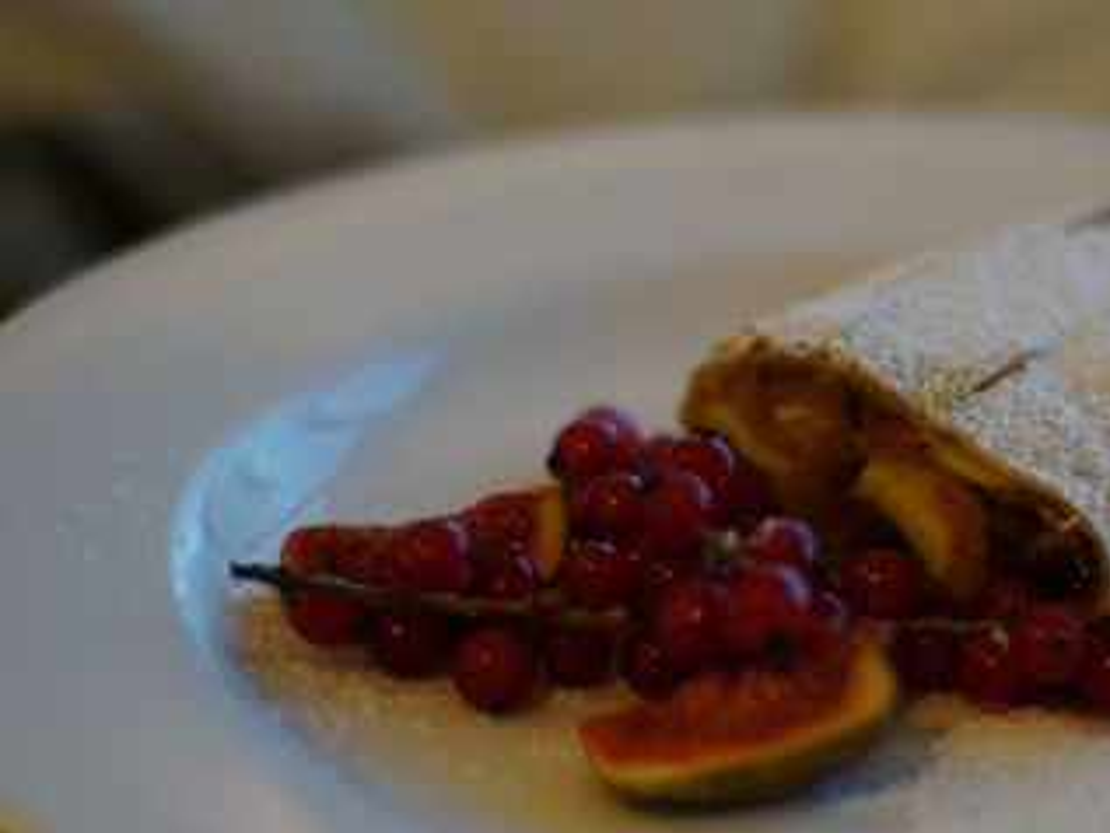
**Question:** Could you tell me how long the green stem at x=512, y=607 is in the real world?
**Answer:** 3.7in

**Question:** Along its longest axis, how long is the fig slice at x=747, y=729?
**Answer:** 1.5in

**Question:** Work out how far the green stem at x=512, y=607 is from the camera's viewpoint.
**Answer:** 13.9in

